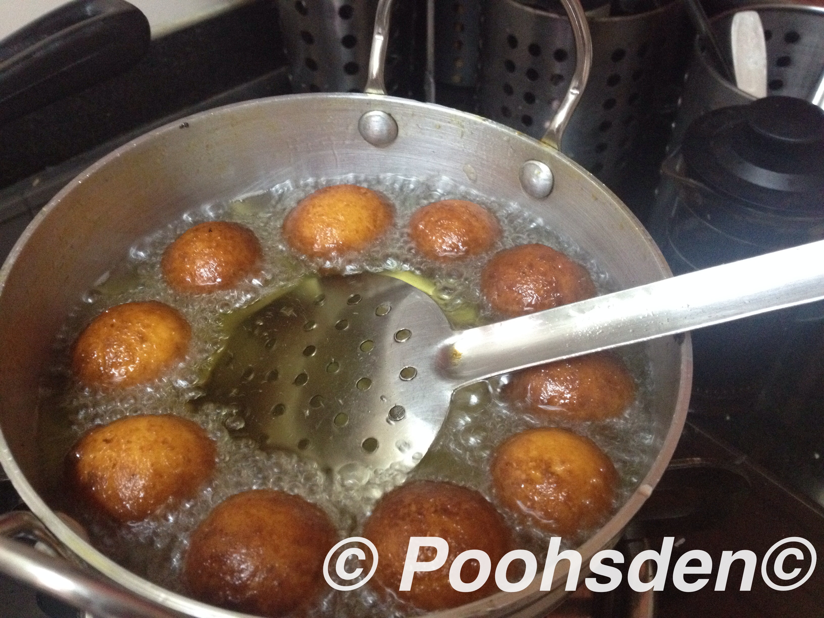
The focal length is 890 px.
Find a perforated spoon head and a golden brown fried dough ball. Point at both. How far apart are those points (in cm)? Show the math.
Perforated spoon head: pixel (340, 372), depth ≈ 31.8 cm
Golden brown fried dough ball: pixel (140, 464), depth ≈ 28.0 cm
Offset in the image plane ≈ 6.6 cm
Depth offset = 31.8 − 28.0 = 3.8 cm
Distance = √(offset in the image plane² + depth offset²) = √(6.6² + 3.8²) = 7.6 cm
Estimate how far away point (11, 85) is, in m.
0.300
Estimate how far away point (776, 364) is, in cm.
38.0
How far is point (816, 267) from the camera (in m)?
0.263
